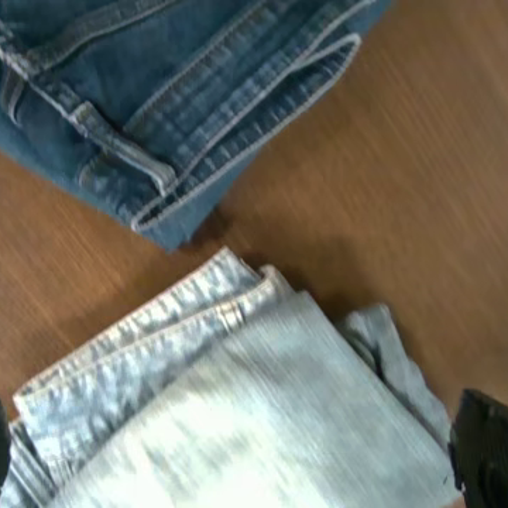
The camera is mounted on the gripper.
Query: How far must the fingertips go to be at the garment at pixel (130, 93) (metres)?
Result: 0.191 metres.
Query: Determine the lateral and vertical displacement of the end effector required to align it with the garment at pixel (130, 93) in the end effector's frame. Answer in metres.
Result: 0.053 metres left, then 0.043 metres up.
